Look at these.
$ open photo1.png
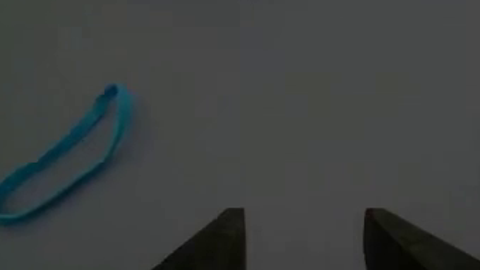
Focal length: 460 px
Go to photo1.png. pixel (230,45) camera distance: 23.9 cm
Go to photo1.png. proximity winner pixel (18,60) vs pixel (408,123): pixel (408,123)
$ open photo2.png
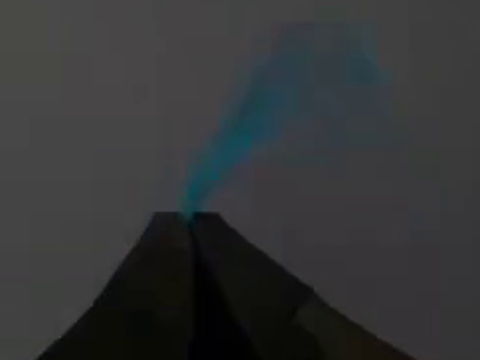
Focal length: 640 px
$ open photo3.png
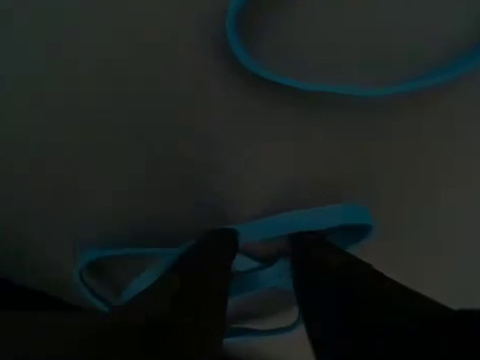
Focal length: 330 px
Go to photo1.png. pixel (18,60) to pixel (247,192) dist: 15.3 cm
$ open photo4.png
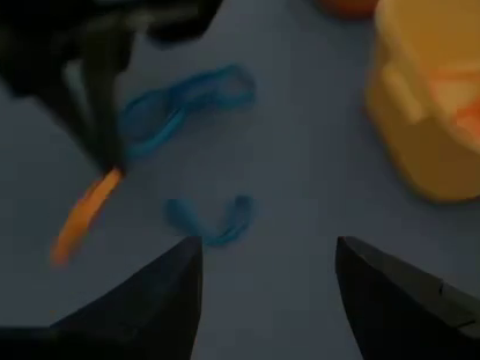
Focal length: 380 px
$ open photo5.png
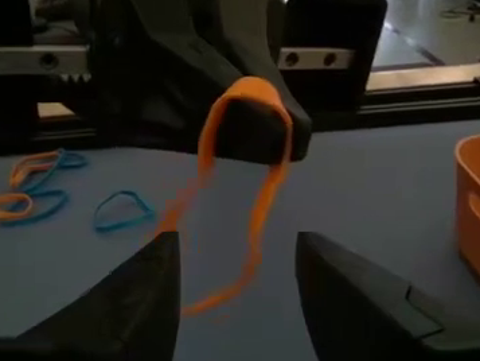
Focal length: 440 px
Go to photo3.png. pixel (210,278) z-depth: 6.8 cm
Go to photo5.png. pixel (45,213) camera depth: 41.9 cm
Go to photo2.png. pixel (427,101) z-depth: 15.5 cm
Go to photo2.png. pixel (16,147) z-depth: 16.0 cm
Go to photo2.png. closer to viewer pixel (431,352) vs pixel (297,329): pixel (297,329)
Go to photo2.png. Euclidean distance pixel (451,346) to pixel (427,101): 5.4 cm
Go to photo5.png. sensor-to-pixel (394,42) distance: 340.4 cm
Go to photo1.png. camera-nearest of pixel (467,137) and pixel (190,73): pixel (467,137)
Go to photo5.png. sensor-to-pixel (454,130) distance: 51.0 cm
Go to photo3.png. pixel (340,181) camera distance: 10.0 cm
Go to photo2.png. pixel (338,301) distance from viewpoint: 15.2 cm
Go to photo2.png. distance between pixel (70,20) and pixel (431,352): 11.6 cm
